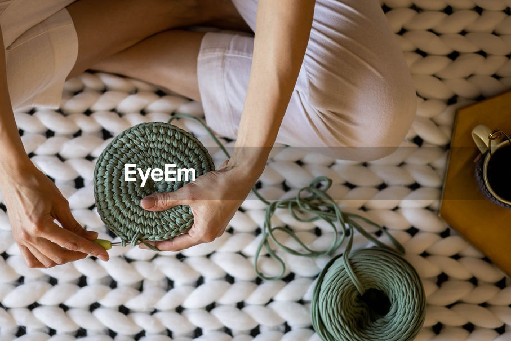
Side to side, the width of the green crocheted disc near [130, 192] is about 5.1 inches.
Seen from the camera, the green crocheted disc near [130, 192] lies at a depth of 28.8 inches.
